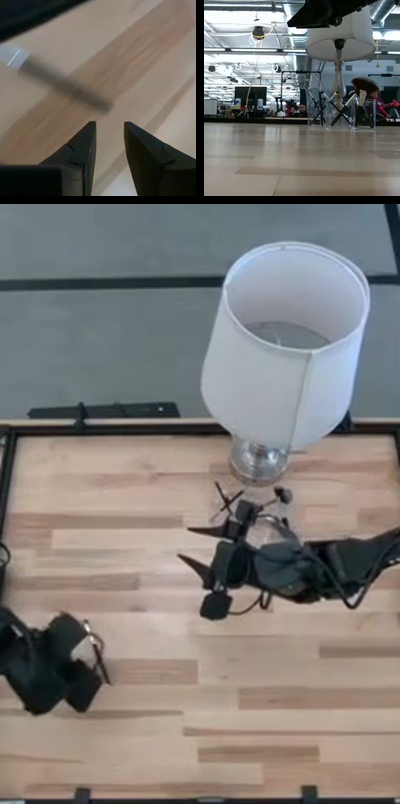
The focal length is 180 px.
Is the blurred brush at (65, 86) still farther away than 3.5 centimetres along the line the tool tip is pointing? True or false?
True.

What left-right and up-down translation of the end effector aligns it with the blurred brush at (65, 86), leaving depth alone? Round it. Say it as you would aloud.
Left by four centimetres and up by one centimetre.

